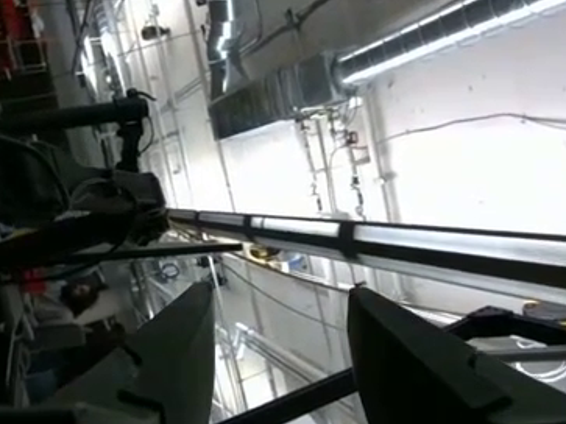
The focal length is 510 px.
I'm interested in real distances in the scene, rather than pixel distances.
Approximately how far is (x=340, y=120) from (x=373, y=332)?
2.369 meters

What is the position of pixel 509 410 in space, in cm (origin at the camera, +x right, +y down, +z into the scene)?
(2.6, 2.3, 6.1)

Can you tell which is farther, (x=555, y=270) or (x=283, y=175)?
(x=283, y=175)

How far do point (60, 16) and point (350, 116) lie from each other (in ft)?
9.545

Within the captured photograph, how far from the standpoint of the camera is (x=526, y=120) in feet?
5.451

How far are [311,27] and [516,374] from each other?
2682mm

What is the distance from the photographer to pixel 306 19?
260.5 centimetres

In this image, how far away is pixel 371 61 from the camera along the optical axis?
1945 mm

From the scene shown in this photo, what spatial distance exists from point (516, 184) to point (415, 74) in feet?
1.938

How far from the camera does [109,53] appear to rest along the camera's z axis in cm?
414.4

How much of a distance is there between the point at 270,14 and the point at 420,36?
1368 mm

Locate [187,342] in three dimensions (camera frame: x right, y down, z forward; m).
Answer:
(-0.015, 0.020, 0.075)

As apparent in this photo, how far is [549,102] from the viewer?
1588 millimetres

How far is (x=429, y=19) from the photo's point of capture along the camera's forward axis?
66.52 inches

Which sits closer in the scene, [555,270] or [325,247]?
[555,270]

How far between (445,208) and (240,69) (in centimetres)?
173.8

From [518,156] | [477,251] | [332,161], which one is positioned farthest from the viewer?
[332,161]

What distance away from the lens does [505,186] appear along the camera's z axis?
5.801 ft

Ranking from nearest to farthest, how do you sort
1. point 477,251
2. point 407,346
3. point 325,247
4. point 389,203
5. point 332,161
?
point 407,346
point 477,251
point 325,247
point 389,203
point 332,161

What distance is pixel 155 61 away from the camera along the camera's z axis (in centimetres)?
406.5

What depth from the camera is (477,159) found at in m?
1.848

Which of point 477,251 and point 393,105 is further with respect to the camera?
point 393,105

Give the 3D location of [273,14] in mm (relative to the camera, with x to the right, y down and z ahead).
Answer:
(-58, -1108, 2854)
